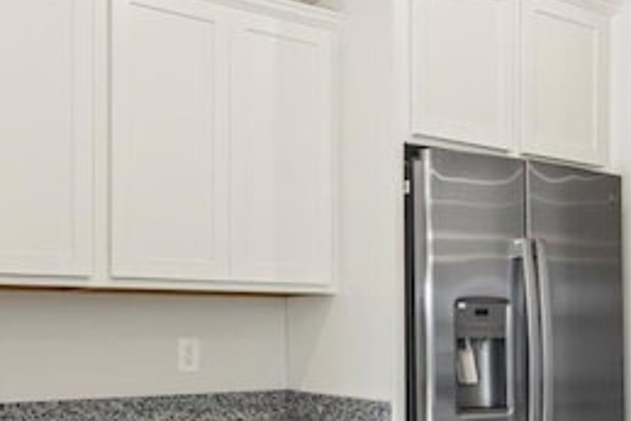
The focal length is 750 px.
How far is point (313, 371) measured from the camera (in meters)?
2.71

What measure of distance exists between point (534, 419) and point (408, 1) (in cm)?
140

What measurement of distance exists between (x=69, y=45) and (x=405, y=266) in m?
1.20

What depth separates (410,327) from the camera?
2.38m

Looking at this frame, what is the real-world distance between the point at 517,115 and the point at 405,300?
0.82 metres

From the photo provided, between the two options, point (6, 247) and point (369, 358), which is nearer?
point (6, 247)

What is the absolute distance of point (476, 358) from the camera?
250 cm

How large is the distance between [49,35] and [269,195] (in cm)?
83

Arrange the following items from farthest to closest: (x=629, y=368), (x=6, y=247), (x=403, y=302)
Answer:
(x=629, y=368) > (x=403, y=302) > (x=6, y=247)

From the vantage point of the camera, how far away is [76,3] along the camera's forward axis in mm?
2189

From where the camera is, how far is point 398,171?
246cm

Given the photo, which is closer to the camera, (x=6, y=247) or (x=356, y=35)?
(x=6, y=247)

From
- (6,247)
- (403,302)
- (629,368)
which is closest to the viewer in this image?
(6,247)

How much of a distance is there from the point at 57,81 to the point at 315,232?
97 cm

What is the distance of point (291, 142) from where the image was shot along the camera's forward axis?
102 inches

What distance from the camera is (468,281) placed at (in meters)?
2.45

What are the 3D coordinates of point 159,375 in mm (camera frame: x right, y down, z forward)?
(-548, 582, 2529)

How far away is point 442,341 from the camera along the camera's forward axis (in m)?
2.36

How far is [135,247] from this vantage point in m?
2.20

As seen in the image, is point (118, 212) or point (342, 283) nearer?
point (118, 212)

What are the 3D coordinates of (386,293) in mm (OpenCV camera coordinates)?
(216, 271, 2407)

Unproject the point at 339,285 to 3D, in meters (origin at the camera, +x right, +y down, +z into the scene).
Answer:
(0.08, 0.27, 2.61)

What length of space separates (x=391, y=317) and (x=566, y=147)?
1.01 m
